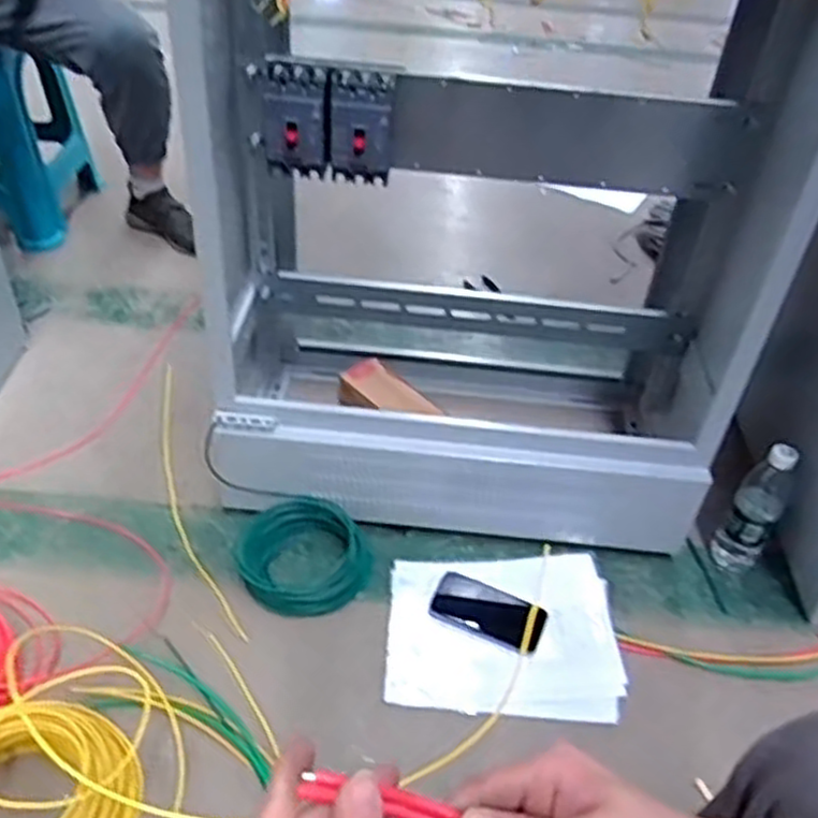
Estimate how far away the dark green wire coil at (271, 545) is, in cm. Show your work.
Endpoints: (235, 557), (372, 557)
Actual size: about 19.5 cm
Apparent size = 372 - 235 = 137 px
Focal length: about 790 px
Distance from the camera = focal length * actual size / apparent size = 790 * 19.5 / 137 = 112.4 cm
